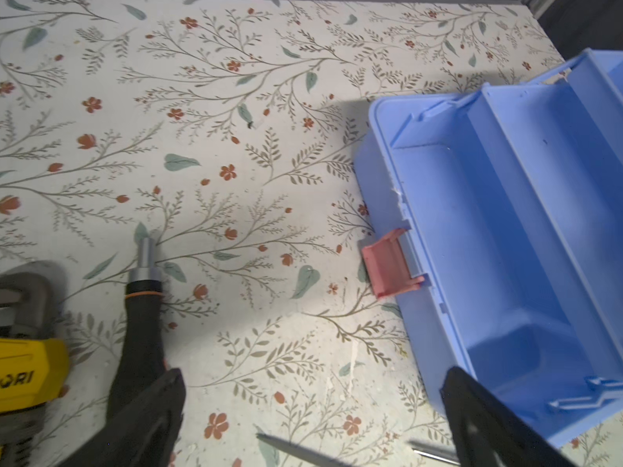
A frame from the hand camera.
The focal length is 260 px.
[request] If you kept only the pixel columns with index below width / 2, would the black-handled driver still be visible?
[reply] Yes
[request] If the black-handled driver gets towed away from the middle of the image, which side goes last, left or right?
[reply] Right
